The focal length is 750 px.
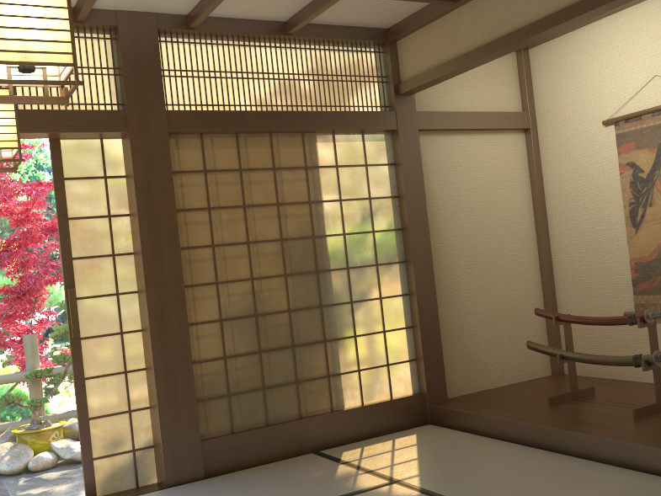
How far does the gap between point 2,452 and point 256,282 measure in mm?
2654

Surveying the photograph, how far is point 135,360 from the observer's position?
4762 mm

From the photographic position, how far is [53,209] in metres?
10.5

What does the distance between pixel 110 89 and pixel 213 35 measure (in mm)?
826

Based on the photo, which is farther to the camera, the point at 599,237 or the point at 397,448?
the point at 599,237

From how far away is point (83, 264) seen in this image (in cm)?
465

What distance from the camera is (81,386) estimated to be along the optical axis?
458cm

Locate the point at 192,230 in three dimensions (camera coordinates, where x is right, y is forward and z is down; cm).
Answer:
(-91, 490, -12)

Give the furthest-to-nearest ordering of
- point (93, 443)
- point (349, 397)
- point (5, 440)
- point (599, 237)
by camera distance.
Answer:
point (5, 440), point (599, 237), point (349, 397), point (93, 443)

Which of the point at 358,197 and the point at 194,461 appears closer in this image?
the point at 194,461

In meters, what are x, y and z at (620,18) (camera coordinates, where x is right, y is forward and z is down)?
(2.14, 5.57, -1.69)

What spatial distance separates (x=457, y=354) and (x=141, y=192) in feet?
9.08

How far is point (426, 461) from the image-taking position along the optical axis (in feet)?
15.0

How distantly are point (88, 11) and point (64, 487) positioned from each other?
10.7 ft

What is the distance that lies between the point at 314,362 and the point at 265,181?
4.33 feet

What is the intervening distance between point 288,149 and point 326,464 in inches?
85.2

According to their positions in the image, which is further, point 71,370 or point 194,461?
point 71,370

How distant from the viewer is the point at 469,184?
6056 millimetres

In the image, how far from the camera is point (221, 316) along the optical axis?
4.95m

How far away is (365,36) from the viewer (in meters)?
5.57

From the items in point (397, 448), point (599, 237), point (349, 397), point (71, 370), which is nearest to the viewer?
point (397, 448)

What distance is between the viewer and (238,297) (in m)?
5.02

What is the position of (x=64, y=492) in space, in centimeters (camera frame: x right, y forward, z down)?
(-185, 513, 169)
